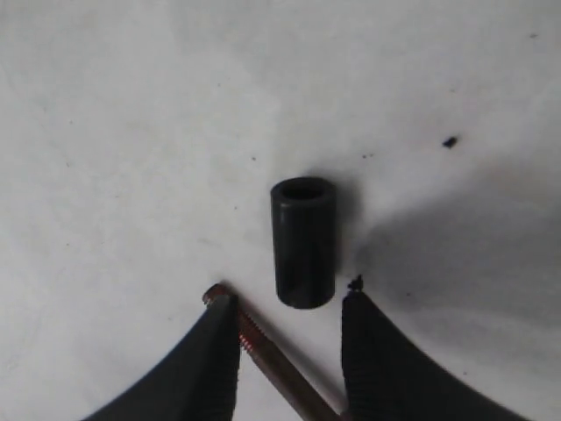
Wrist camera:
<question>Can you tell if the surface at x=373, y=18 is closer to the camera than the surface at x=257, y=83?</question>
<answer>Yes</answer>
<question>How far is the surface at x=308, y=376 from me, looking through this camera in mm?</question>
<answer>158mm</answer>
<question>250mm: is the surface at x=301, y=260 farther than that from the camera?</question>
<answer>No</answer>
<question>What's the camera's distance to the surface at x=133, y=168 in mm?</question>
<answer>173mm</answer>
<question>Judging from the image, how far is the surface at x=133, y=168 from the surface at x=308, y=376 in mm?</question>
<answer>104mm</answer>
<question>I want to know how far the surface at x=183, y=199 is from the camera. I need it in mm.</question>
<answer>162mm</answer>
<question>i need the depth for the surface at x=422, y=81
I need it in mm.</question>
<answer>99mm</answer>
